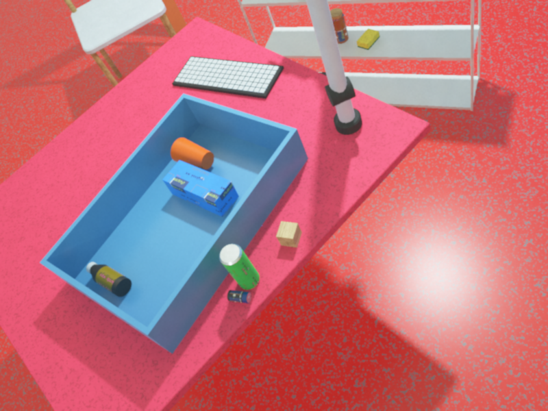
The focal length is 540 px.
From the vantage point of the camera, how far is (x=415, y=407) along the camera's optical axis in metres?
1.69

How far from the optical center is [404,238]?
79.59 inches

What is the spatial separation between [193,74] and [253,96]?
0.834ft

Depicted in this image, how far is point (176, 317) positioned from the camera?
1.19 m

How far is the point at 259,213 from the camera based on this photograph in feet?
4.33

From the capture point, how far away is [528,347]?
168.7 centimetres

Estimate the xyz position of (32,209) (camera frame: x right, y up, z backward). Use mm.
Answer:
(-733, -14, -1630)

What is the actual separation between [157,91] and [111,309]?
84.3cm

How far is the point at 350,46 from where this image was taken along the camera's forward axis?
7.440 ft

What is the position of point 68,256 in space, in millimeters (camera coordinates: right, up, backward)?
(-529, -132, -1385)

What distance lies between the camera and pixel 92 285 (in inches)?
54.95

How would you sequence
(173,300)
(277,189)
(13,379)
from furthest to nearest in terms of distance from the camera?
(13,379) > (277,189) > (173,300)

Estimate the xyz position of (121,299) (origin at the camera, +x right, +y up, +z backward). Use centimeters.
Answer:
(-38.2, -23.6, -134.5)

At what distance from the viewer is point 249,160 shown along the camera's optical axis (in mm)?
1480

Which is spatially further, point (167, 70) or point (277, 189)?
point (167, 70)

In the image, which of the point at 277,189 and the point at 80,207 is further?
the point at 80,207

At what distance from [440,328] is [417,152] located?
29.99 inches

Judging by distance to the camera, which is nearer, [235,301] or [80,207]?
[235,301]

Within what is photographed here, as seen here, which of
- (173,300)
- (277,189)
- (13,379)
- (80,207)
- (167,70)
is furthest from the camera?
(13,379)

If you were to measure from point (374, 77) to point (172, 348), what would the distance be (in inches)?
68.41

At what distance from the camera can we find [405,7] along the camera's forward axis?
8.991 ft

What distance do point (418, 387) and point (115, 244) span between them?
3.421 ft

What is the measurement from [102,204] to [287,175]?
0.49 meters
